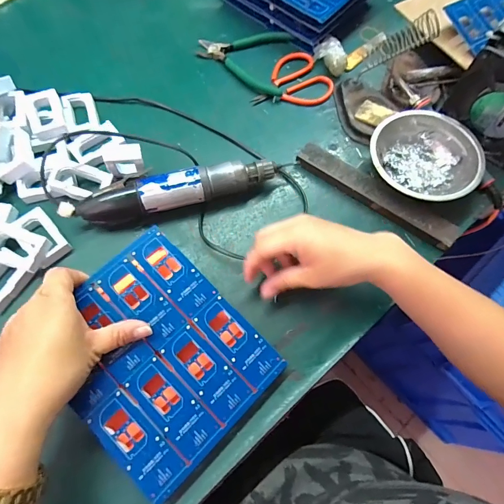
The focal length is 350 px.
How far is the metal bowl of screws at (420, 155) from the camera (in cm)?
42.1
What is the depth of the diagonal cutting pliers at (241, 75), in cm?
49.9
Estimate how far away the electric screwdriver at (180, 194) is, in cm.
39.2
